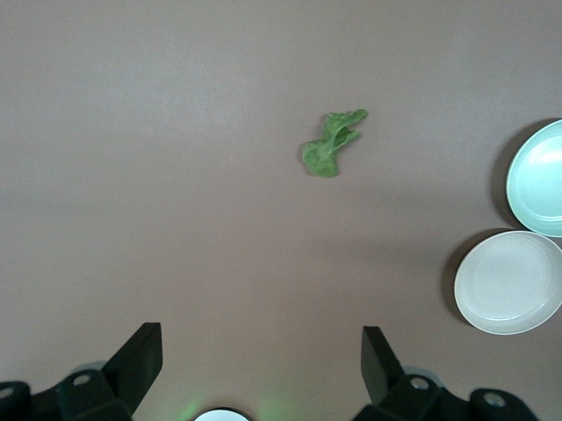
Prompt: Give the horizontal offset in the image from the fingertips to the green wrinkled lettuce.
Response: 6.7 centimetres to the right, roughly.

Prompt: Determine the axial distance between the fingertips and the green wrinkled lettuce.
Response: 40.4 centimetres along the approach axis.

